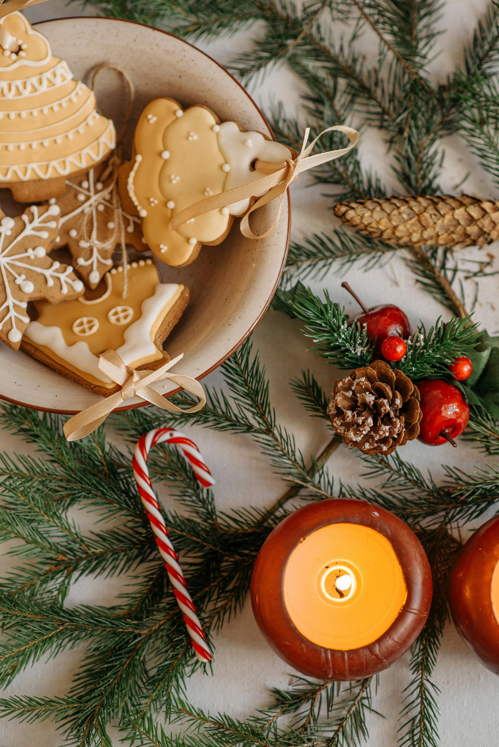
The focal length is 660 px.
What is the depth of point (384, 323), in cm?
36.3
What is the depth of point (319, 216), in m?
0.413
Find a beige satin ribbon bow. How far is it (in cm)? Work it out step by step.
Location: (268, 183)
Opposite edges: (172, 229), (358, 134)
Apparent size = √((358 − 172)² + (229 − 134)²) = 209 px
Physical size ≈ 10.8 cm
Depth = focal length × physical size ÷ apparent size = 660 × 10.8 ÷ 209 = 34.1 cm
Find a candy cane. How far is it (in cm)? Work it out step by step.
Location: (160, 527)
Opposite edges: (158, 428), (199, 659)
Apparent size = √((199 − 158)² + (659 − 428)²) = 235 px
Physical size ≈ 13.1 cm
Depth = focal length × physical size ÷ apparent size = 660 × 13.1 ÷ 235 = 36.8 cm
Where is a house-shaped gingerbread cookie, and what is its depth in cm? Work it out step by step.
Location: (107, 326)
Opposite edges: (36, 358), (188, 292)
Apparent size = √((188 − 36)² + (358 − 292)²) = 166 px
Physical size ≈ 9.3 cm
Depth = focal length × physical size ÷ apparent size = 660 × 9.3 ÷ 166 = 37.0 cm
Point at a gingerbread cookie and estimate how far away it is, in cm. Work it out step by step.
Location: (188, 175)
Opposite edges: (149, 246), (218, 119)
Apparent size = √((218 − 149)² + (246 − 119)²) = 145 px
Physical size ≈ 8.0 cm
Depth = focal length × physical size ÷ apparent size = 660 × 8.0 ÷ 145 = 36.4 cm
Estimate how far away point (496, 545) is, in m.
0.331
